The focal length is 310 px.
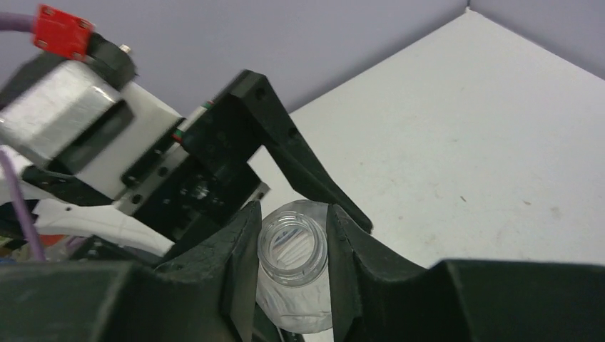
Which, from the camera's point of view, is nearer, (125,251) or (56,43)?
(56,43)

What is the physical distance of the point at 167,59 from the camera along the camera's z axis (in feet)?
1.829

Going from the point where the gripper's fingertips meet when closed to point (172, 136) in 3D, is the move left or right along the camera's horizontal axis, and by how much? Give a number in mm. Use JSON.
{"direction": "left", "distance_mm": 70}

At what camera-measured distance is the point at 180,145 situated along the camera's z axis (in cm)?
17.9

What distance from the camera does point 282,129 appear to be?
0.190 meters

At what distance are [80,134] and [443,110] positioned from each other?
2.100 feet

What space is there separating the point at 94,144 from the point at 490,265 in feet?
0.533

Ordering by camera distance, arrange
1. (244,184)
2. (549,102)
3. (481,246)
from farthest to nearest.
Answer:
(549,102)
(481,246)
(244,184)

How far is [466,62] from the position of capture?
678 mm

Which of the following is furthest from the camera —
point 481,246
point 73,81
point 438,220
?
point 438,220

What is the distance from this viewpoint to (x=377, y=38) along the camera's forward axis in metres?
0.724

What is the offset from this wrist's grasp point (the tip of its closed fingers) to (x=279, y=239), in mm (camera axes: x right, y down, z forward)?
(-6, 13, -10)

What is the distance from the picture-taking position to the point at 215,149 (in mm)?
187

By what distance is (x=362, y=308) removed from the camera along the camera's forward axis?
67 millimetres

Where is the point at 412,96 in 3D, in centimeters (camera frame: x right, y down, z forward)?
(24.4, -16.2, 67.4)

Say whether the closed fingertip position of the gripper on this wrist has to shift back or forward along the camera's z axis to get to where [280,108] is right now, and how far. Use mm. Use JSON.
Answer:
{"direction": "forward", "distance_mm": 40}

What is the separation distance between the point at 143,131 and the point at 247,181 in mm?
83

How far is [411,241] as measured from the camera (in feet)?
1.684

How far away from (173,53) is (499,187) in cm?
61.4

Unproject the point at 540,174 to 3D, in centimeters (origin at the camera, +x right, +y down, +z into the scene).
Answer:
(39.9, 0.7, 50.8)

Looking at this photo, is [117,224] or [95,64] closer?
[95,64]

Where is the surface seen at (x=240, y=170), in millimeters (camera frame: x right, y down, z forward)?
(-41, 0, 217)

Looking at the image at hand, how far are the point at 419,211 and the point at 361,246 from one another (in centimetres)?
48.7

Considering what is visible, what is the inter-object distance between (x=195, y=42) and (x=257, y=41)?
118 millimetres

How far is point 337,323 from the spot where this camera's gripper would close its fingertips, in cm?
5.8

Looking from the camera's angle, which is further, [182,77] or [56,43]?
[182,77]

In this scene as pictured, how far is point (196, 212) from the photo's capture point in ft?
0.664
